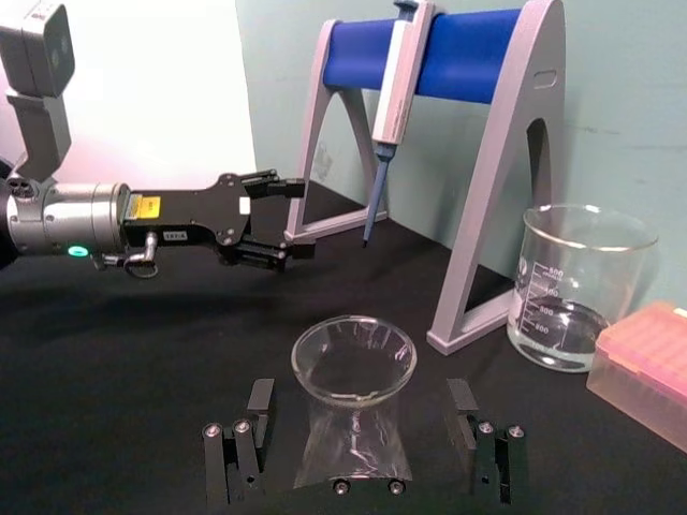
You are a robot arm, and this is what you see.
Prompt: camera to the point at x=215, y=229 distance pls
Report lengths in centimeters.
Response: 32.9 cm

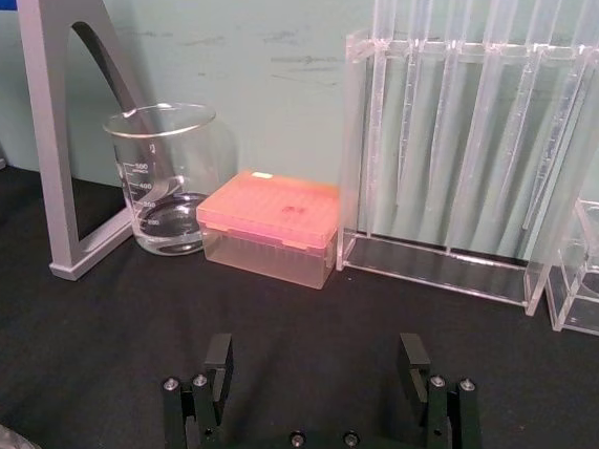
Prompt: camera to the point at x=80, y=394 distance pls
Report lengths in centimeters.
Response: 25.5 cm

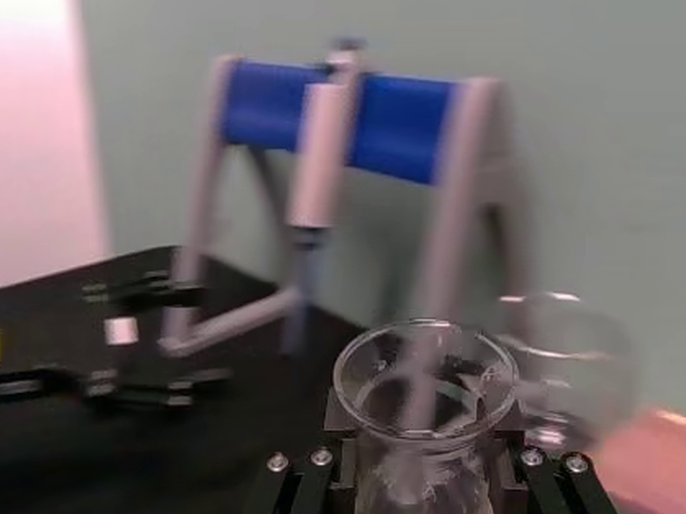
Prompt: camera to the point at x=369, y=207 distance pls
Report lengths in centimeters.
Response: 62.4 cm

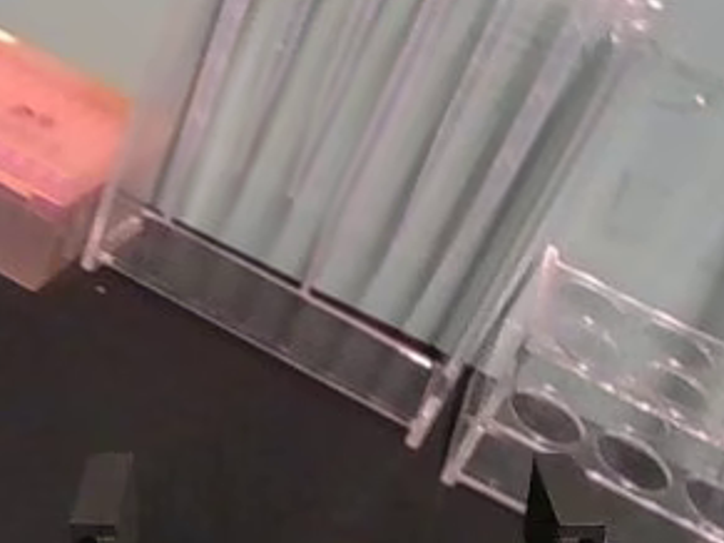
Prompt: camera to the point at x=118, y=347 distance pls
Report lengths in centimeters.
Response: 36.5 cm

